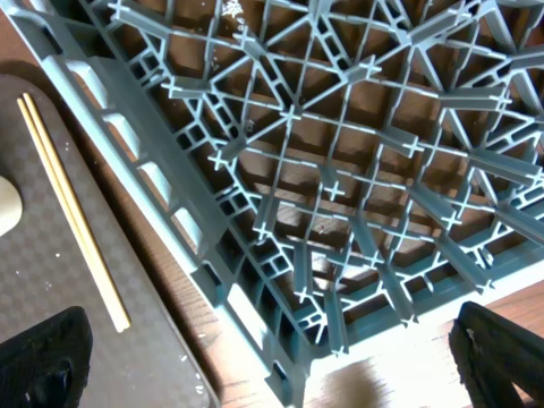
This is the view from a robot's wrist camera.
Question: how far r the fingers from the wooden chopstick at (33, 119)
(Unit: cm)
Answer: 32.9 cm

